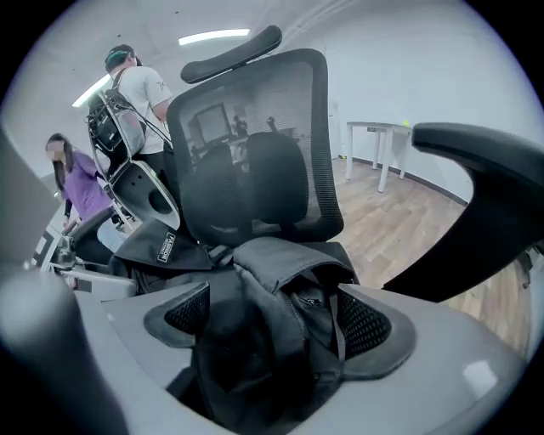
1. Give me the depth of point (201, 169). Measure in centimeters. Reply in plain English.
In this image, the depth of point (201, 169) is roughly 32 cm.
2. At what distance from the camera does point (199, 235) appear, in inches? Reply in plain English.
From the lens, point (199, 235) is about 16 in away.
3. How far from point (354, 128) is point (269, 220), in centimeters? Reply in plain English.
The 3D distance between point (269, 220) and point (354, 128) comes to 273 cm.
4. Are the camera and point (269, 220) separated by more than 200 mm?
Yes.
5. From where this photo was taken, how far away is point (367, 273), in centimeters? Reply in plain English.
Point (367, 273) lies at roughly 61 cm from the camera.
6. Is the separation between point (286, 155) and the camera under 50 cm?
Yes.
